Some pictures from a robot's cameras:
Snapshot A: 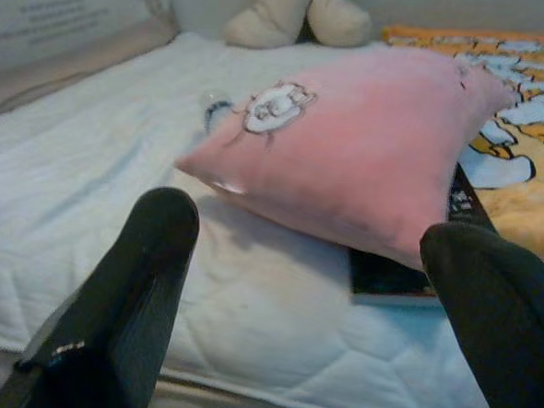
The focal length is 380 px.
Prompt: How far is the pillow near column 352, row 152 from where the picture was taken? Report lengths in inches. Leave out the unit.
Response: 12.2

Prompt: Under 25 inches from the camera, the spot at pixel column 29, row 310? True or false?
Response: true

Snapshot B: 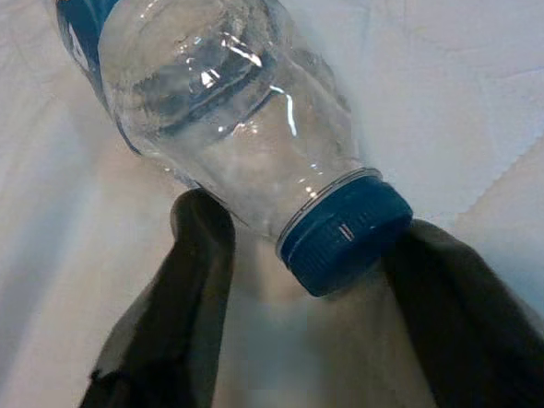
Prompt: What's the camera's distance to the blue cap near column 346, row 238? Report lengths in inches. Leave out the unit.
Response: 3.1

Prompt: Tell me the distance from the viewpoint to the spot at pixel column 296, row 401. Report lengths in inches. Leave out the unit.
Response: 3.6

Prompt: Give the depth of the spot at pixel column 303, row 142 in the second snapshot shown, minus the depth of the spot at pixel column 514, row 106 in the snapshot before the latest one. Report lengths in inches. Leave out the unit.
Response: -22.9

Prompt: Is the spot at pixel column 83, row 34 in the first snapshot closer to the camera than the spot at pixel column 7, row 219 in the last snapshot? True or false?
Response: false

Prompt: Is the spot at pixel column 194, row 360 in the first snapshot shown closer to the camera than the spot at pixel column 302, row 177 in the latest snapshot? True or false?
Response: false

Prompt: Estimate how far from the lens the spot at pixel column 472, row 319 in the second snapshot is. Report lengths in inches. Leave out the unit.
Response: 2.5

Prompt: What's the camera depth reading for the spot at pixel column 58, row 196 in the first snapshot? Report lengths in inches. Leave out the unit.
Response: 18.5

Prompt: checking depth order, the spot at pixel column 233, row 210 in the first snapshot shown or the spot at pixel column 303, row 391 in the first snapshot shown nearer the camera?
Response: spot at pixel column 303, row 391 in the first snapshot shown

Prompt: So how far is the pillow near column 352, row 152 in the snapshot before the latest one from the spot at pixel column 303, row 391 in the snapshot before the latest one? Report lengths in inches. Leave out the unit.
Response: 8.0

